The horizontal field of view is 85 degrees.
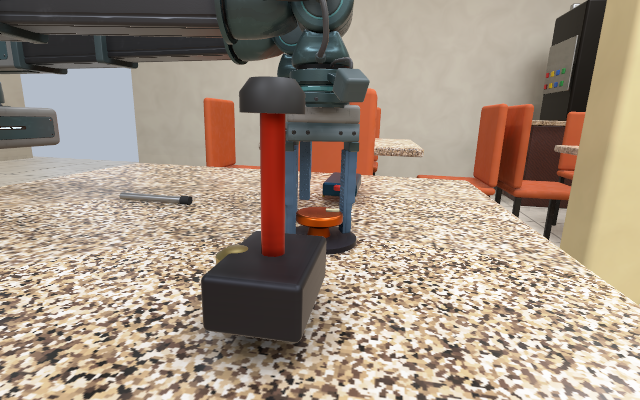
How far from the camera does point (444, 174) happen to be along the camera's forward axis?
17.304ft

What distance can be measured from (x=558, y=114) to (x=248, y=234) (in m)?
4.59

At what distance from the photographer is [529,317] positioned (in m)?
0.27

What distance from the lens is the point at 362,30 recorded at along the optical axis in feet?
16.54

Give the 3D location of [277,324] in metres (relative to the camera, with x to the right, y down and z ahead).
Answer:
(-0.024, 0.069, 0.196)

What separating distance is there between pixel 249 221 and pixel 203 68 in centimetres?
576.5

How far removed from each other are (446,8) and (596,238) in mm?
4317

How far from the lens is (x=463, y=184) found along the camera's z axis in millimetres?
836

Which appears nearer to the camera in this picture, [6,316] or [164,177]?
[6,316]

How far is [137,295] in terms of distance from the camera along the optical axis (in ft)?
0.93

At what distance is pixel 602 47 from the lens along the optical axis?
5.068 ft

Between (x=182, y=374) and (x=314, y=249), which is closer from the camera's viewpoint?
(x=182, y=374)

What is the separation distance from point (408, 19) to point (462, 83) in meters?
1.17

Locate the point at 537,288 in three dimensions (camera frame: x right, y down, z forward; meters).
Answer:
(0.195, 0.079, 0.315)

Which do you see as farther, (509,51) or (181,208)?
(509,51)

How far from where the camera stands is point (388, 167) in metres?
5.40

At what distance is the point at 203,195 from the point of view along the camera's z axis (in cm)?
64.3

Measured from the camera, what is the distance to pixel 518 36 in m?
4.72

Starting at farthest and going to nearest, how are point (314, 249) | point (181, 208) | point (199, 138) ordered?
point (199, 138), point (181, 208), point (314, 249)

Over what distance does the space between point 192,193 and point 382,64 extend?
4.98m

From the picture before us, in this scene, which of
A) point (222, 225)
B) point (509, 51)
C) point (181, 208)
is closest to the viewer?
point (222, 225)

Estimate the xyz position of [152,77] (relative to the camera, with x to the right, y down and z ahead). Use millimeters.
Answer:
(-2734, -2000, 5746)

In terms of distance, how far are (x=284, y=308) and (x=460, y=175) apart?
5484 mm
